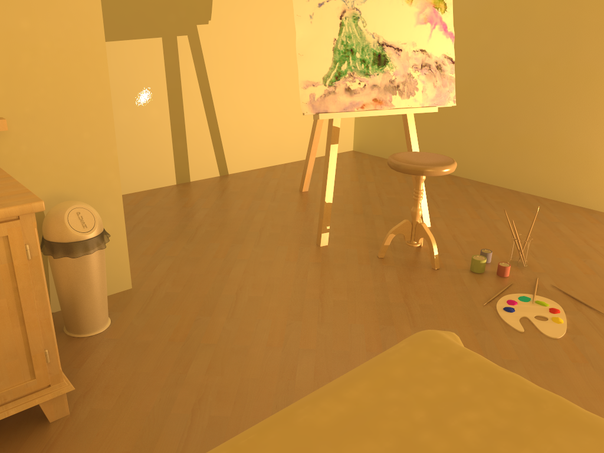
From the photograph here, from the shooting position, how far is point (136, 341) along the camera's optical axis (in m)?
2.06

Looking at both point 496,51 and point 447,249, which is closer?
point 447,249

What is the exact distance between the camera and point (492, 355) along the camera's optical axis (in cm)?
202

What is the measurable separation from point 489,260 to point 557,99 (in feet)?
5.33

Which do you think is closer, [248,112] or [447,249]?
[447,249]

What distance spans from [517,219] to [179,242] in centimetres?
219

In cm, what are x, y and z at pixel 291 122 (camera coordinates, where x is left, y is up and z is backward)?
(10, 93, -467)

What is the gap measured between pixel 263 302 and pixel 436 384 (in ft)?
4.21

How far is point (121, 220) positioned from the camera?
2.34 meters

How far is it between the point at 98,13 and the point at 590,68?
311 cm

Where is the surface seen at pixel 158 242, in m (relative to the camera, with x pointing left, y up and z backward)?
(0.82, -0.09, -3.00)

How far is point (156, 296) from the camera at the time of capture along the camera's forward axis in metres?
2.40

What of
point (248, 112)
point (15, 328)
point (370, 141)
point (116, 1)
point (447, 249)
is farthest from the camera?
point (370, 141)

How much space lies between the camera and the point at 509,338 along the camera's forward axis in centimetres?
213

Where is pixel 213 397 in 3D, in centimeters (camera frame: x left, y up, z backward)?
(30, -58, -176)

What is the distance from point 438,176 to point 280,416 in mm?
3659

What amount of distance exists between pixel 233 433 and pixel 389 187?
282 cm

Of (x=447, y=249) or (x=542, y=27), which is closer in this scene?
(x=447, y=249)

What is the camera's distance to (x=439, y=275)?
105 inches

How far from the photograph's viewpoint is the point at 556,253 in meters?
2.96

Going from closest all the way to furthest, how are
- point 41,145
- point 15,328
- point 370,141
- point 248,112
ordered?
point 15,328 → point 41,145 → point 248,112 → point 370,141

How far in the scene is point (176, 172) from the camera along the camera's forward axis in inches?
159

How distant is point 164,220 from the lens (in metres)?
3.32
